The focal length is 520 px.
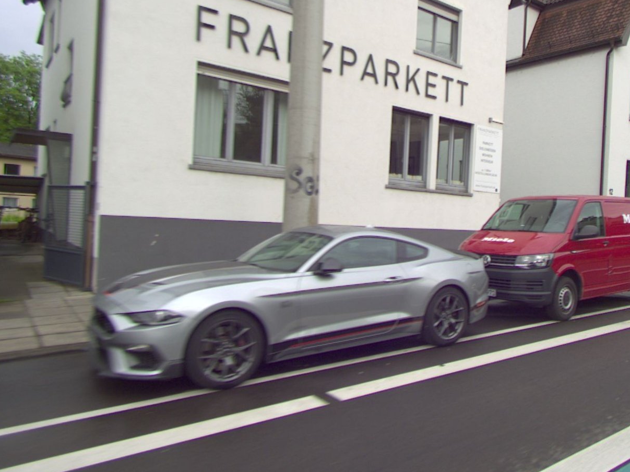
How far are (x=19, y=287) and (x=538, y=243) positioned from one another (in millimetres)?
8421

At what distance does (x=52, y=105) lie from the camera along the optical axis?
600 inches

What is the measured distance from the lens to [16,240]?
17.0 metres

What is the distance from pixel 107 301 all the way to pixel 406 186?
28.0ft

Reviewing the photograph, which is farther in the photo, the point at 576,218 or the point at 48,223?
the point at 48,223

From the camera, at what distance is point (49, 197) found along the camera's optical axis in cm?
972

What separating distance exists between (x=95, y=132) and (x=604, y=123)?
16265 mm

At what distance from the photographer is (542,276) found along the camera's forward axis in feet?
23.5

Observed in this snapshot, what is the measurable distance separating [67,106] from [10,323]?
22.8 ft

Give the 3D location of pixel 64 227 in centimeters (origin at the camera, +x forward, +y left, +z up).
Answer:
(944, 421, 16)

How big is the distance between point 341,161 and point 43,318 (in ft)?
20.5

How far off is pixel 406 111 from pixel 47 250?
7.97 metres

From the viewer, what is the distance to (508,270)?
24.2 ft

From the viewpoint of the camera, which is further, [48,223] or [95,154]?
[48,223]

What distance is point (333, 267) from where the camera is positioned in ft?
16.9

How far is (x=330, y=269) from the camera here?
514 centimetres

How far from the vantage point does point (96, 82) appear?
9.00m

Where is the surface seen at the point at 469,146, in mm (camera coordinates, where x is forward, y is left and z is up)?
(13465, -4171, 2302)

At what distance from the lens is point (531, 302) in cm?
743

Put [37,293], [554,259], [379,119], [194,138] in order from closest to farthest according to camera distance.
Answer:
[554,259] → [37,293] → [194,138] → [379,119]

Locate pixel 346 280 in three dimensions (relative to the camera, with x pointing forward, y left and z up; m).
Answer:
(5.32, -0.34, -0.44)

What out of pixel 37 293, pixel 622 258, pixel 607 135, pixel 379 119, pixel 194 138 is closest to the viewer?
pixel 622 258

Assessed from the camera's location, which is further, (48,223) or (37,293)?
(48,223)
